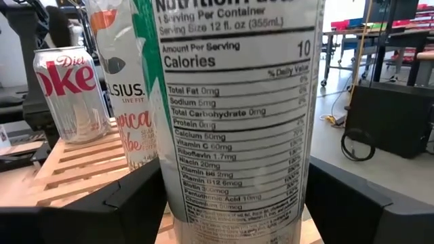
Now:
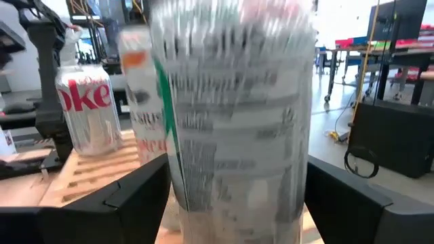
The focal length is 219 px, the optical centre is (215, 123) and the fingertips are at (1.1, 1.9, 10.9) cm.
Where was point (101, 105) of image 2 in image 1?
[85, 88]
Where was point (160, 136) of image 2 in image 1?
[140, 109]
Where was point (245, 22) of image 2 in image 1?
out of view
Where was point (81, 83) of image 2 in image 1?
[61, 64]
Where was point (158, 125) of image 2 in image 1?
[137, 96]
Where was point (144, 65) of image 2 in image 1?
[114, 26]
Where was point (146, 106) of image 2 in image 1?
[121, 74]
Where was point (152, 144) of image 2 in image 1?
[131, 118]
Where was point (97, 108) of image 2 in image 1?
[81, 92]
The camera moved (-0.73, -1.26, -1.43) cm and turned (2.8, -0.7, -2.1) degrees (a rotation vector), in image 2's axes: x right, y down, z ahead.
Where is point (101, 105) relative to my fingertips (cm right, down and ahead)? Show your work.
Match in image 1: (85, 88)
Lens distortion: small
With the camera's turn undone = (85, 88) rotated by (-2.8, 0.7, 2.1) degrees = (91, 94)
Shift in y = 94 − 105 = -11 px
Pixels from centre = 94 − 123 = -29 px
Depth = (focal length × move down − pixels from centre × move ahead) / shift = (219 × (-1.26) − (-29) × (-1.43)) / (-11) = (-275.94 − 41.47) / (-11) = -317.41 / (-11) = 28.9 cm
Right of the camera = (x − centre x) × depth / focal length = (101 − 215) × 28.9 / 219 = -15.0 cm
Down from the camera = (y − centre y) × depth / focal length = (105 − 123) × 28.9 / 219 = -2.4 cm
From the fingertips = (right, down, depth) − fingertips = (-15.0, -2.4, 28.9) − (1.1, 1.9, 10.9) = (-16.1, -4.3, 18.0) cm
Would closing now pinch that exact spot? no
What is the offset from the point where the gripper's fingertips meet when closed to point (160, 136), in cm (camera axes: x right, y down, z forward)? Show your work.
Match in image 1: (140, 109)
Lens distortion: small
With the camera's turn undone = (140, 109) rotated by (-2.8, 0.7, 2.1) degrees = (144, 117)
Shift in y = 117 − 136 = -19 px
Pixels from centre = 117 − 123 = -6 px
Depth = (focal length × move down − pixels from centre × move ahead) / shift = (219 × (-1.26) − (-6) × (-1.43)) / (-19) = (-275.94 − 8.58) / (-19) = -284.52 / (-19) = 15.0 cm
Right of the camera = (x − centre x) × depth / focal length = (160 − 215) × 15.0 / 219 = -3.8 cm
Down from the camera = (y − centre y) × depth / focal length = (136 − 123) × 15.0 / 219 = 0.9 cm
From the fingertips = (right, down, depth) − fingertips = (-3.8, 0.9, 15.0) − (1.1, 1.9, 10.9) = (-4.9, -1.0, 4.1) cm
Would closing now pinch that exact spot? no
